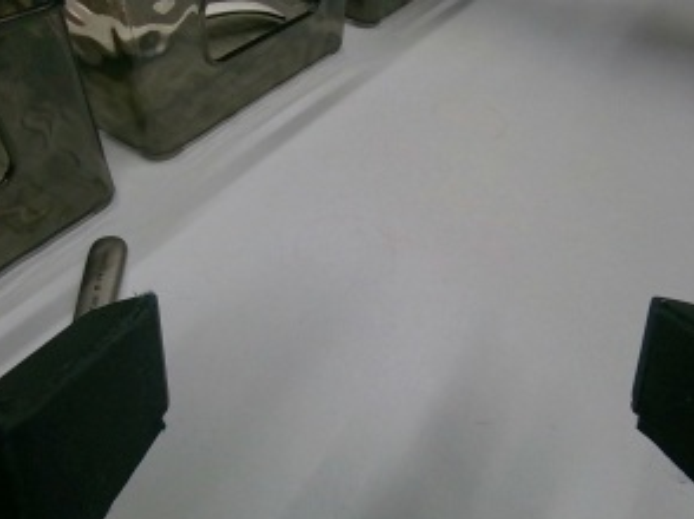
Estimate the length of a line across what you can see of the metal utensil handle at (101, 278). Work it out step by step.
Real size ≈ 1.5 cm
Opposite edges: (82, 274), (121, 283)
Size in pixels = √((121 - 82)² + (283 - 274)²) = 40 px
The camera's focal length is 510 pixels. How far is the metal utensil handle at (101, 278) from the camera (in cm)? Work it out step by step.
Depth = focal length · real size / size in pixels = 510 · 1.5 / 40 = 19.1 cm
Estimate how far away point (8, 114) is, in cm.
15.4
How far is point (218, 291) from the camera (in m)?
0.184
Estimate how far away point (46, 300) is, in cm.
17.4
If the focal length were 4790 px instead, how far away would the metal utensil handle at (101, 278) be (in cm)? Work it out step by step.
Depth = focal length · real size / size in pixels = 4790 · 1.5 / 40 = 179.6 cm
